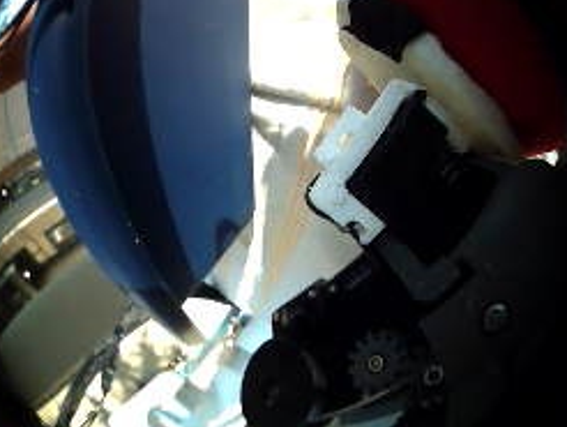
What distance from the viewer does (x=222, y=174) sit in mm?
78

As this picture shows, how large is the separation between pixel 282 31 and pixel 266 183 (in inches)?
3.69

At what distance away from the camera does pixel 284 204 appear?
12.4 cm

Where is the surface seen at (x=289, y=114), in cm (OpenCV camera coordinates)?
(0.4, -5.4, 8.6)

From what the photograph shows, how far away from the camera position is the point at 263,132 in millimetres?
98

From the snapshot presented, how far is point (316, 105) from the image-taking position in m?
0.079

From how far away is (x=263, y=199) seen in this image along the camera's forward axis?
12.8 cm

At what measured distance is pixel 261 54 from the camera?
69 mm

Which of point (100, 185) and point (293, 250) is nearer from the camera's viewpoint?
point (100, 185)

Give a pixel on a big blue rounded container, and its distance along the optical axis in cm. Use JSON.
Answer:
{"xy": [146, 98], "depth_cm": 3.2}

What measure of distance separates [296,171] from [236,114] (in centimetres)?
5.0

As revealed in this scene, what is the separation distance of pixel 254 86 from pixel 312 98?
3.4cm

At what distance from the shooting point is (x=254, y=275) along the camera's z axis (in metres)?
0.204

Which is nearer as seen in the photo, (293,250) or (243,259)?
(293,250)

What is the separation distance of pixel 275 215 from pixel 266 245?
40 mm

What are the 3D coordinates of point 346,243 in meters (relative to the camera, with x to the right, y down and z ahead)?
(0.045, 0.022, 0.123)

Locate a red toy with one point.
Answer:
[457,5]

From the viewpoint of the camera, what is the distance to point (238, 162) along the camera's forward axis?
0.089 m

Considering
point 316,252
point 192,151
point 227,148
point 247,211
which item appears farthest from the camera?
point 316,252
